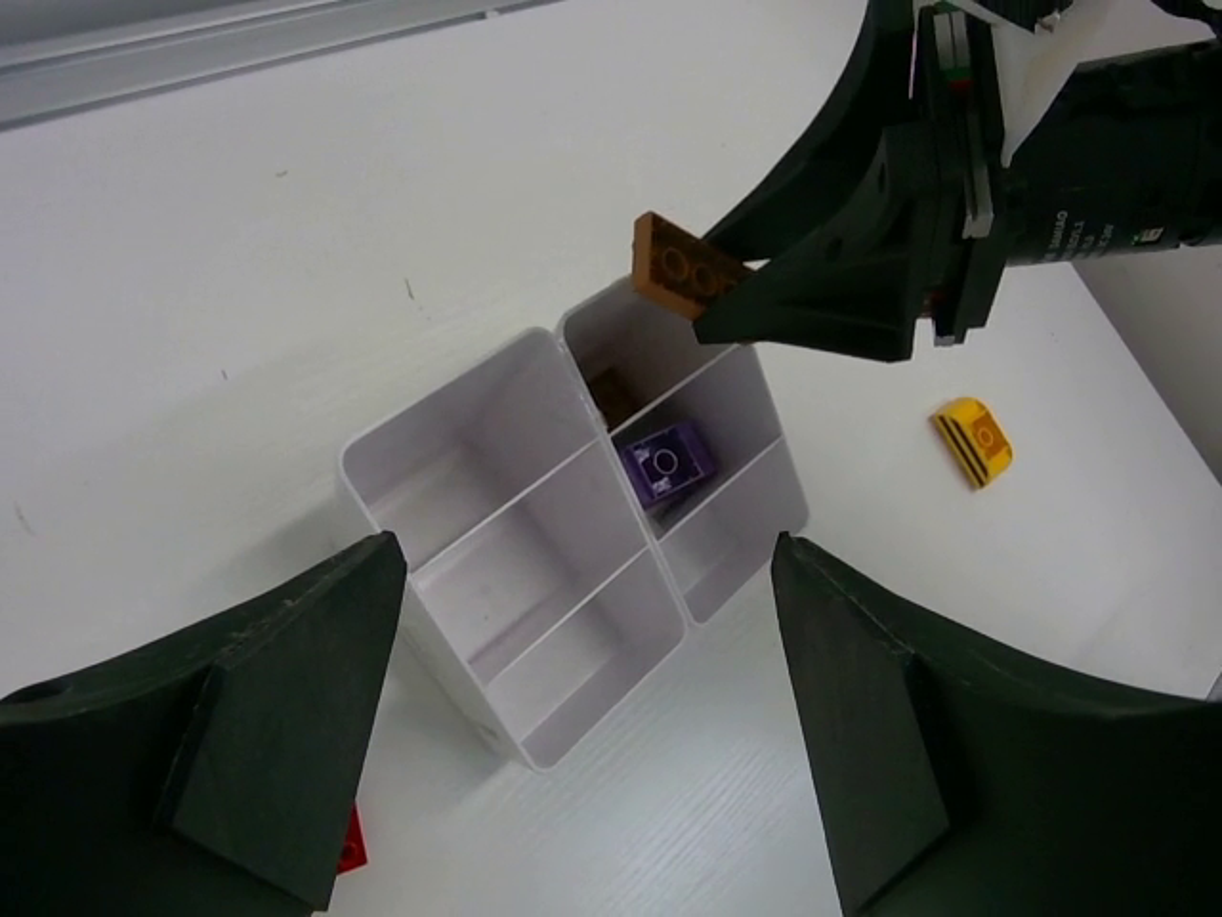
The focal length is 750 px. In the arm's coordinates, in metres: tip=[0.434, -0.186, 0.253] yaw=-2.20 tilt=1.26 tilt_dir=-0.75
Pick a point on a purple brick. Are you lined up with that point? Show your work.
Purple brick: pixel (673, 459)
Going straight down, the gripper lands at: (447, 647)
Gap right in the picture ~ 0.115 m
Gap up in the picture ~ 0.105 m
Picture right, in the arm's axes = (cos(yaw), sin(yaw)) = (cos(-2.20), sin(-2.20)) = (-0.589, -0.808)
Picture up, in the arm's axes = (-sin(yaw), cos(yaw)) = (0.808, -0.589)
Move = gap right * picture right + gap up * picture up = 0.115 * (-0.589, -0.808) + 0.105 * (0.808, -0.589) = (0.017, -0.155) m
New position = tip + move = (0.434, -0.186) + (0.017, -0.155) = (0.451, -0.341) m
Length of the move = sqrt(0.017**2 + (-0.155)**2) = 0.156 m
Lined up (within 0.02 m)? 0.156 >= 0.02, so no
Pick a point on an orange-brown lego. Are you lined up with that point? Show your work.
Orange-brown lego: pixel (680, 272)
Going straight down, the gripper lands at: (447, 647)
Gap right in the picture ~ 0.063 m
Gap up in the picture ~ 0.130 m
Picture right, in the arm's axes = (cos(yaw), sin(yaw)) = (cos(-2.20), sin(-2.20)) = (-0.589, -0.808)
Picture up, in the arm's axes = (-sin(yaw), cos(yaw)) = (0.808, -0.589)
Move = gap right * picture right + gap up * picture up = 0.063 * (-0.589, -0.808) + 0.130 * (0.808, -0.589) = (0.068, -0.127) m
New position = tip + move = (0.434, -0.186) + (0.068, -0.127) = (0.502, -0.313) m
Length of the move = sqrt(0.068**2 + (-0.127)**2) = 0.144 m
Lined up (within 0.02 m)? 0.144 >= 0.02, so no
